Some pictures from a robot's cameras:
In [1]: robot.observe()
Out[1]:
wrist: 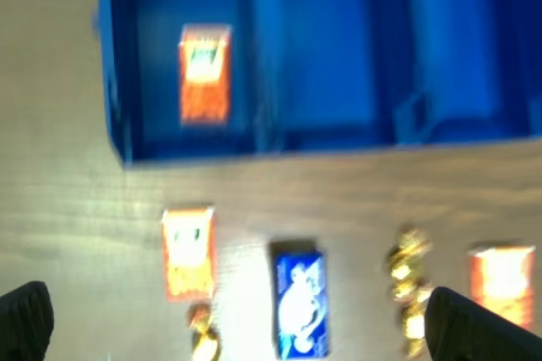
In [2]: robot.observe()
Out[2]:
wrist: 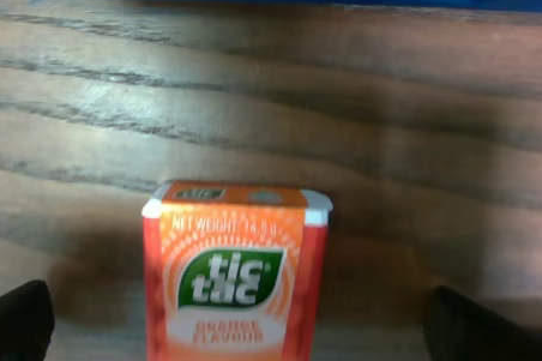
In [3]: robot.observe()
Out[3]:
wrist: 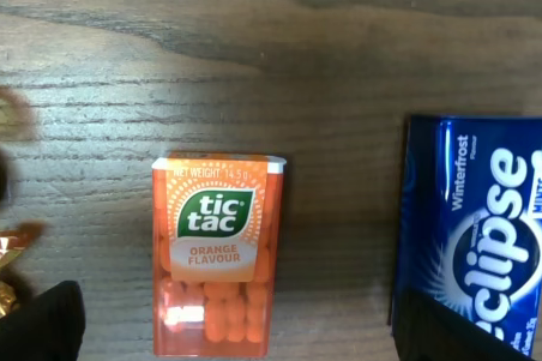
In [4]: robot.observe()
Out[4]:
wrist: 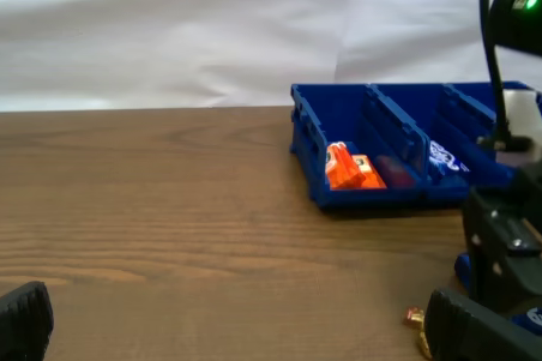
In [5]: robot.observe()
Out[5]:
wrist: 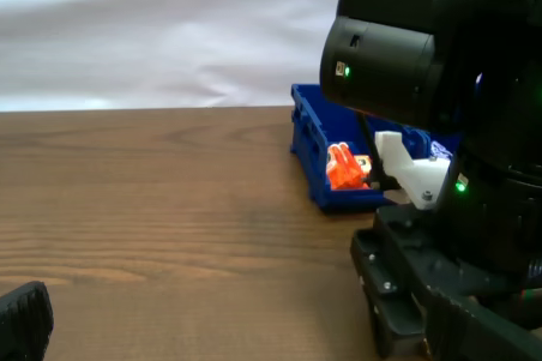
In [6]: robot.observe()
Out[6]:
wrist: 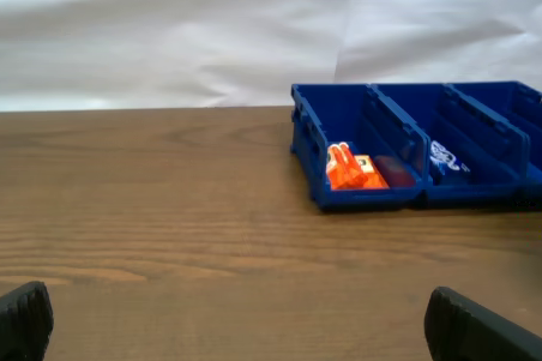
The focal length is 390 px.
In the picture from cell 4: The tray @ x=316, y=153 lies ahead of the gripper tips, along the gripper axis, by 288 mm.
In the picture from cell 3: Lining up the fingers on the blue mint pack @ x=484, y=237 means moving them 69 mm right and 9 mm up.
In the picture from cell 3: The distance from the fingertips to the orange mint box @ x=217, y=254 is 20 mm.
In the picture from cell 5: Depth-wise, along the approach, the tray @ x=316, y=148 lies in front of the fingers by 289 mm.
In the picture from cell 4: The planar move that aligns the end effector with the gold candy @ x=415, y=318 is 125 mm right and 149 mm down.
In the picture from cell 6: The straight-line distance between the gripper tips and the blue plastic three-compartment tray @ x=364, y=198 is 304 mm.
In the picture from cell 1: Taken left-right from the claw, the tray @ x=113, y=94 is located 78 mm left.
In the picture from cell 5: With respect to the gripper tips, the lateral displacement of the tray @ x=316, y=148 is 68 mm right.
